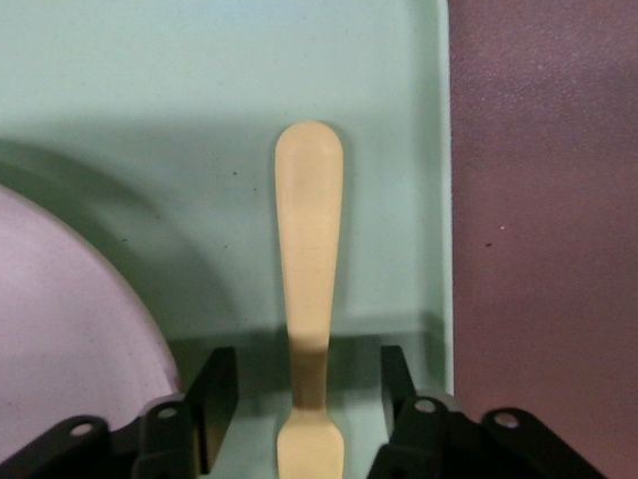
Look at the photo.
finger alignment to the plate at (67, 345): left: 8.6 cm; up: 1.1 cm
